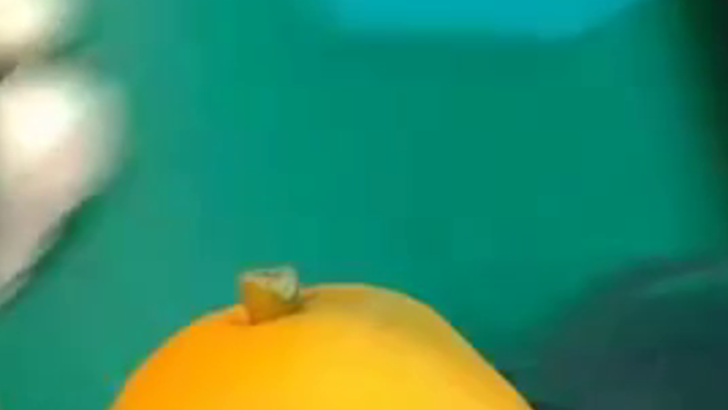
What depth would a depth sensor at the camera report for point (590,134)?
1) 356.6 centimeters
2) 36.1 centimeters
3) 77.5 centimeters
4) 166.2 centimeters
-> 2) 36.1 centimeters
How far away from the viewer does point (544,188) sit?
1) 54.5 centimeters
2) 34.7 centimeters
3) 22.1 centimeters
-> 2) 34.7 centimeters
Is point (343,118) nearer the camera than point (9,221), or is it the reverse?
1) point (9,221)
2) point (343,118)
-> 1) point (9,221)
